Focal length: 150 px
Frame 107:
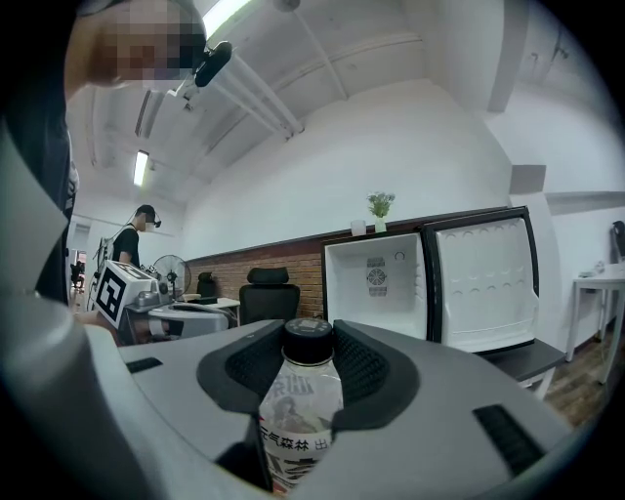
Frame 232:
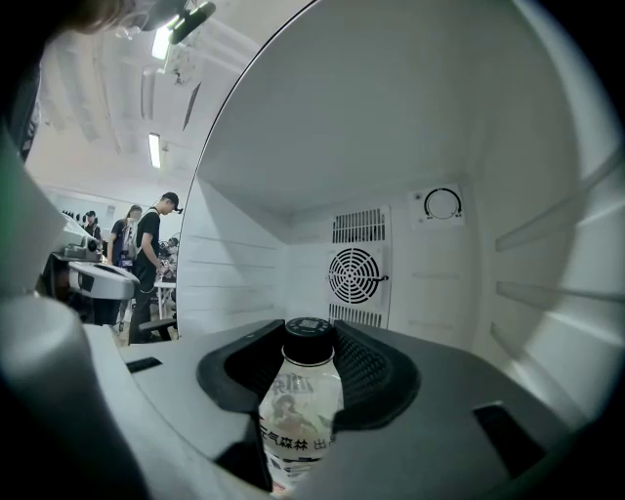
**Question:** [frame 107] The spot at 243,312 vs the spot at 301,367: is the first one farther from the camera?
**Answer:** yes

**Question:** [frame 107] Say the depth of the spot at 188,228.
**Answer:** Close to 3.068 meters.

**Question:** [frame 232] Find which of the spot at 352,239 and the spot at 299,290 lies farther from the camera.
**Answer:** I think the spot at 299,290.

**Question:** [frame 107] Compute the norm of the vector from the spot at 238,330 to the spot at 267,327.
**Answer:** Close to 0.020 meters.

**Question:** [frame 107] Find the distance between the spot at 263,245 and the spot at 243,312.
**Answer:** Around 0.745 meters.

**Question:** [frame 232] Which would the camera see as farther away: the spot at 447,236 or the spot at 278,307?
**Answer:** The spot at 278,307, by depth.

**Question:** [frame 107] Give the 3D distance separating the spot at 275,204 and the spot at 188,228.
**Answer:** Around 3.090 meters.

